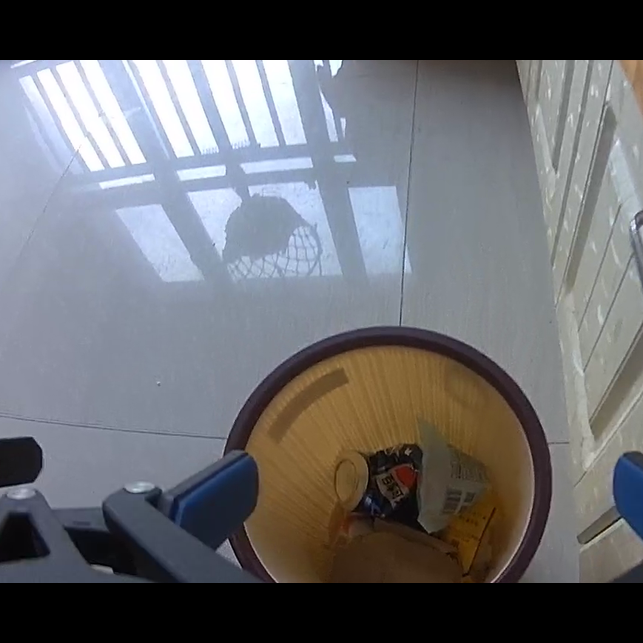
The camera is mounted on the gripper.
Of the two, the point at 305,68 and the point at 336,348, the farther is the point at 305,68.
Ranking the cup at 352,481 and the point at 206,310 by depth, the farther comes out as the point at 206,310.
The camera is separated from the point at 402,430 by 57.0 cm.
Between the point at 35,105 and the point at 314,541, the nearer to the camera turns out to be the point at 314,541.
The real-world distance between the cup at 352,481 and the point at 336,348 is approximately 17.0 cm.
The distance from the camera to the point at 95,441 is 75.0 cm.
